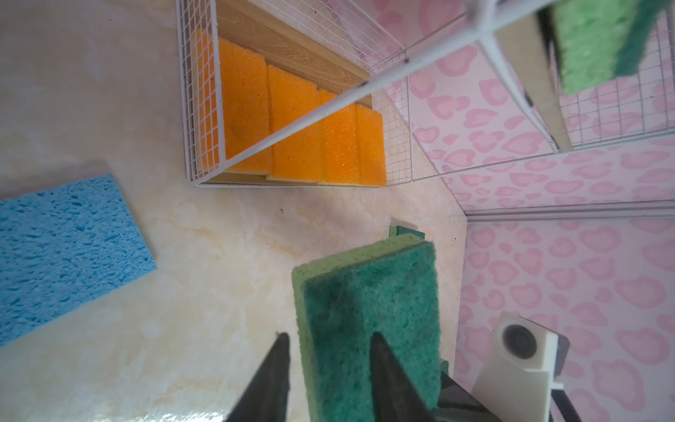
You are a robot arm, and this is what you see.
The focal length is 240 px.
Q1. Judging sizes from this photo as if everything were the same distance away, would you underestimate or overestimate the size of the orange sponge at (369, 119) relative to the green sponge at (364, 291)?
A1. underestimate

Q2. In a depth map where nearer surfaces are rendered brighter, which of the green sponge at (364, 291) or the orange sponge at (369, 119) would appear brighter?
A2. the green sponge

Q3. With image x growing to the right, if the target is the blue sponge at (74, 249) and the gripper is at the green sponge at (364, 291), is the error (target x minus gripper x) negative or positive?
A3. negative

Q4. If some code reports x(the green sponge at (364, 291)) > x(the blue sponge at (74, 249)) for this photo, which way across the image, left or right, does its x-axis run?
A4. right

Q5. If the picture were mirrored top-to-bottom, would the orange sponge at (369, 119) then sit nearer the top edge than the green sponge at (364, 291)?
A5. no

